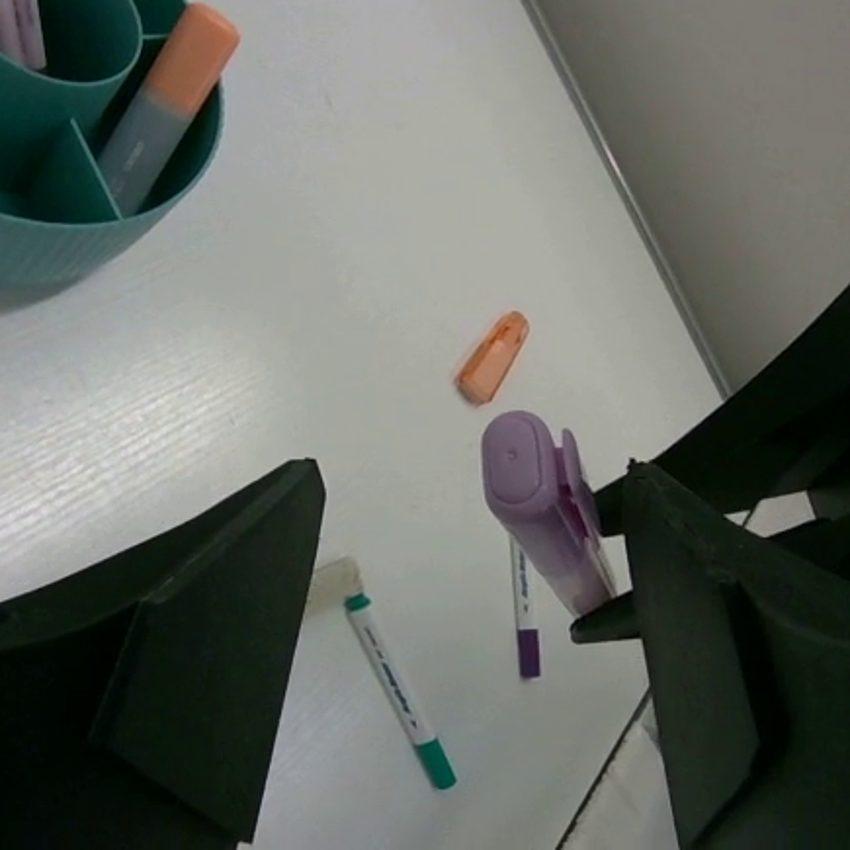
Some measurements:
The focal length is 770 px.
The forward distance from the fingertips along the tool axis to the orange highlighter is 219 millimetres.
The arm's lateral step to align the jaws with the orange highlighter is 129 millimetres to the left.
